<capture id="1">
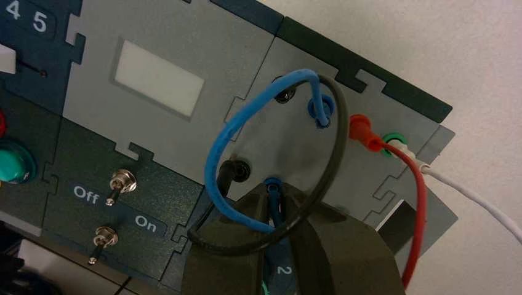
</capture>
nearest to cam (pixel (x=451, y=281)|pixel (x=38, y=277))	pixel (x=451, y=281)
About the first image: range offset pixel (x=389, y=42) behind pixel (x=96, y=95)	4.8 cm
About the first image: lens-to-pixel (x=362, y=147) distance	14.9 cm
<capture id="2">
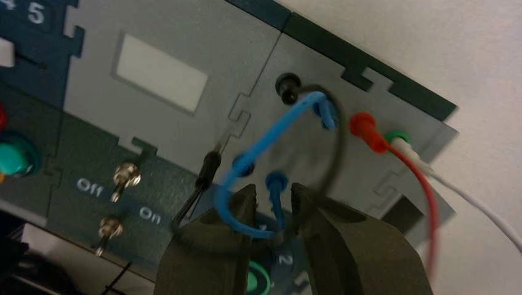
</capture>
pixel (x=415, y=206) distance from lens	16.5 cm
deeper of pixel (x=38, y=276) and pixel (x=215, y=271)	pixel (x=38, y=276)
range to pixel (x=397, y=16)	12.3 cm
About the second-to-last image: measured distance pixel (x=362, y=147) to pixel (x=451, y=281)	23.5 cm
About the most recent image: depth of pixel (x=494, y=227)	16.6 cm
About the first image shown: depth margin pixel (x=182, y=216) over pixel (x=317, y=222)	9.2 cm
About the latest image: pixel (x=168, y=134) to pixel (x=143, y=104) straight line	2.3 cm
